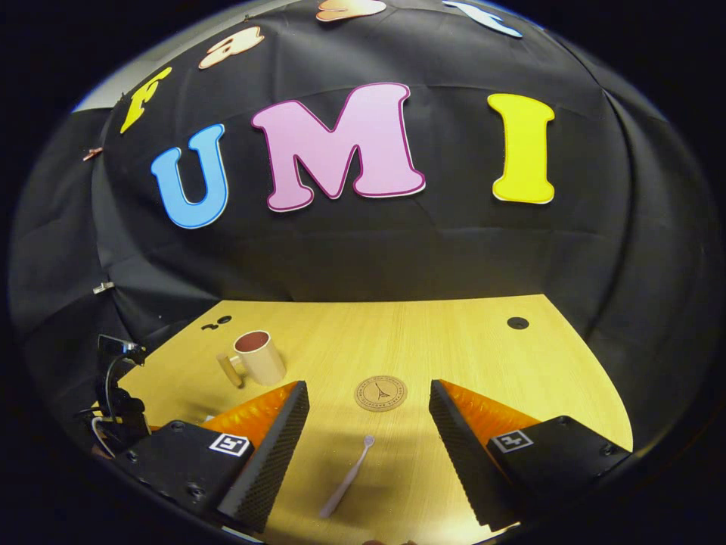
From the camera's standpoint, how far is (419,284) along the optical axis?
63.3 cm

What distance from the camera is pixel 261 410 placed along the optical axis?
10.3 cm

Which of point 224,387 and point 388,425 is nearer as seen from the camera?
point 388,425

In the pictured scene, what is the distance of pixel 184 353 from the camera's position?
0.51 meters

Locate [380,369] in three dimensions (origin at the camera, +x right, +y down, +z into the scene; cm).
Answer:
(3.4, 20.8, 42.9)

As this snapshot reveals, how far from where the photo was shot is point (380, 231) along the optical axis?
562 mm

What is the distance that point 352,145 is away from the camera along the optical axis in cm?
45.8

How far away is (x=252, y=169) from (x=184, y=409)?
2.069 ft

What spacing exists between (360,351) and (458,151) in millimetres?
529

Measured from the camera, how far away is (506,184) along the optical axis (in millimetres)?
447

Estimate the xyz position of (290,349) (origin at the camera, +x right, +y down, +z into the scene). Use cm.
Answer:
(-16.5, 19.8, 51.7)

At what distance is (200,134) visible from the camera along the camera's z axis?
0.45 metres

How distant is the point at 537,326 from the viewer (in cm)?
45.8

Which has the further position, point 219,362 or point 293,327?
point 293,327

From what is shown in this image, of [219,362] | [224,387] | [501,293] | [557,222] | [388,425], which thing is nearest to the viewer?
[388,425]

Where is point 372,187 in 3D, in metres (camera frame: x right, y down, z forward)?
(0.021, -0.210, 0.505)

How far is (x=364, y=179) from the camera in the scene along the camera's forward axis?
1.633 feet

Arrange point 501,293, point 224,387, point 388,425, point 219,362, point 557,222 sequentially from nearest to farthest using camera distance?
1. point 388,425
2. point 219,362
3. point 224,387
4. point 557,222
5. point 501,293

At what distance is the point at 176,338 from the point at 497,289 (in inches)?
38.38

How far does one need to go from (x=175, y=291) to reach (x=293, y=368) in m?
0.65

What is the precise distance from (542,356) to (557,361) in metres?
0.04

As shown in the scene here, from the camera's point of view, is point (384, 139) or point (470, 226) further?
point (470, 226)

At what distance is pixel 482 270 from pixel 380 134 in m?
0.44
